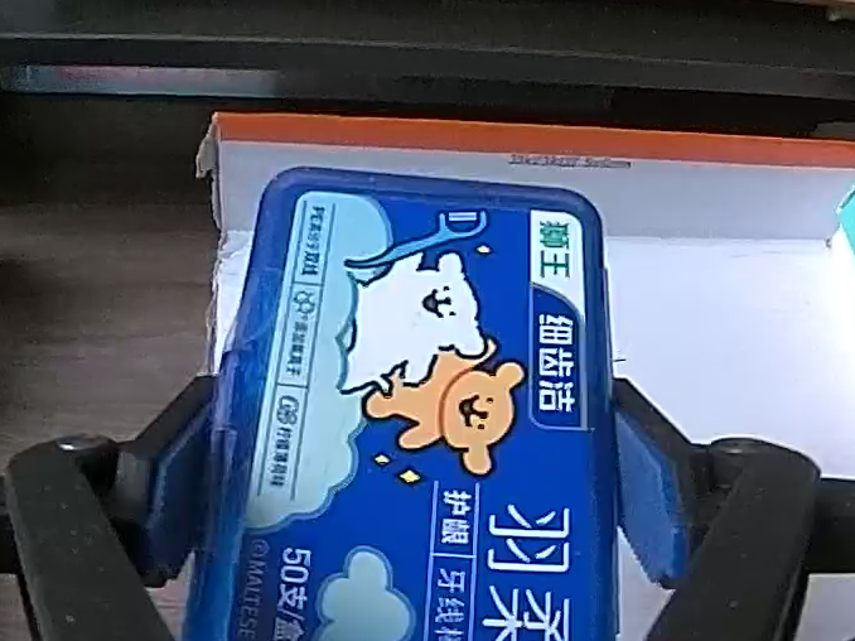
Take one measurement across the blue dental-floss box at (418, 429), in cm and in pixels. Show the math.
True size ≈ 5.7 cm
Edge pixels: (212, 428), (612, 430)
Size in the image = √((612 - 212)² + (430 - 428)²) = 400 px
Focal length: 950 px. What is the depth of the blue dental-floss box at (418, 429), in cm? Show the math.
Depth = focal length · true size / size in the image = 950 · 5.7 / 400 = 13.5 cm
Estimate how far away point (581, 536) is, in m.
0.120
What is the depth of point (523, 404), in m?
0.132
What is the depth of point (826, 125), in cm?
33.1
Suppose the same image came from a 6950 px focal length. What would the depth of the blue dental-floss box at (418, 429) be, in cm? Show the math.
Depth = focal length · true size / size in the image = 6950 · 5.7 / 400 = 99.0 cm
